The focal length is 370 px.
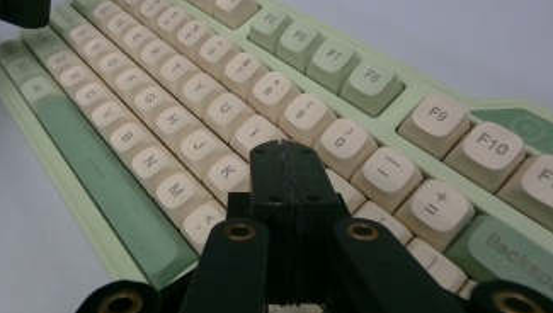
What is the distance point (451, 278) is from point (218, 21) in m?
0.155

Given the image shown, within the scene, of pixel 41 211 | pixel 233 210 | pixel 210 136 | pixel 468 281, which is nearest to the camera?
pixel 233 210

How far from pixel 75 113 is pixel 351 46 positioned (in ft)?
0.430

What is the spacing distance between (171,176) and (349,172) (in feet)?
0.223

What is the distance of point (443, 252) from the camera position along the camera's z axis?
0.119 metres

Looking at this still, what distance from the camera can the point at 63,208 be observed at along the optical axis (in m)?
0.175

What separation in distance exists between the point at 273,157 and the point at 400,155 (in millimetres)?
54

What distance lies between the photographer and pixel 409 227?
4.81 inches

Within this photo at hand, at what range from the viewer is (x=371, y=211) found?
0.407ft

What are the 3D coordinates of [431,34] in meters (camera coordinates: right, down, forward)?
(0.083, -0.066, 0.204)

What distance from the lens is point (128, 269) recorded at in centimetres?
13.2

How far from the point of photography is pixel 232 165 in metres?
0.141

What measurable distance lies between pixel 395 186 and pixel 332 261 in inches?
2.35

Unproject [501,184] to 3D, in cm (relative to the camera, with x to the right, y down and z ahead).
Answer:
(7.2, 0.9, 12.4)

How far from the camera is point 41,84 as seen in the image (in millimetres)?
183

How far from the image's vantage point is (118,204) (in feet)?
0.463

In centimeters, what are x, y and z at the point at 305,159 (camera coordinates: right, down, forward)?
(0.7, 0.1, 9.5)

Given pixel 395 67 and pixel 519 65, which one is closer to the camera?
pixel 395 67

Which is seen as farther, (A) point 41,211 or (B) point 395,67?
(A) point 41,211

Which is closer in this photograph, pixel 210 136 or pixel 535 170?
pixel 535 170

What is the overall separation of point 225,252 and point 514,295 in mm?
46

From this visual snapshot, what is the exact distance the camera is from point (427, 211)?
119 millimetres

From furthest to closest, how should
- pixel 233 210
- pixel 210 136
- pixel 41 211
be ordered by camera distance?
1. pixel 41 211
2. pixel 210 136
3. pixel 233 210
